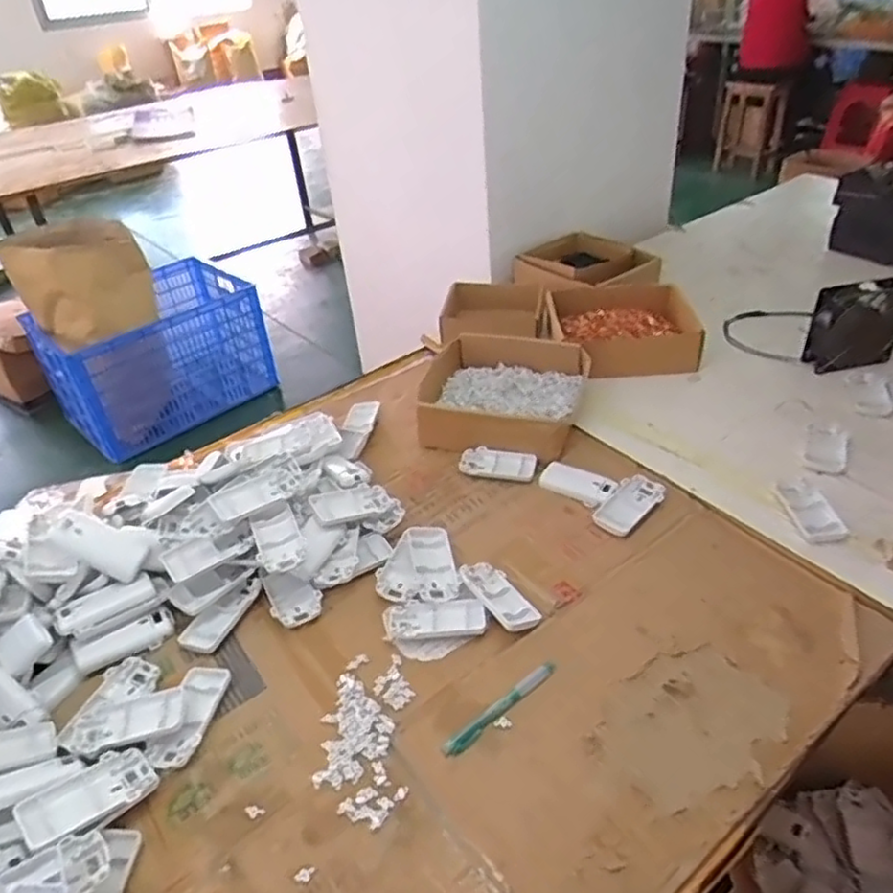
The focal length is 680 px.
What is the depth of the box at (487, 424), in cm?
95.0
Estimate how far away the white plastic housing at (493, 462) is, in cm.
87.2
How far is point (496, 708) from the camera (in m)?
0.60
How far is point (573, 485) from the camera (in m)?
0.82
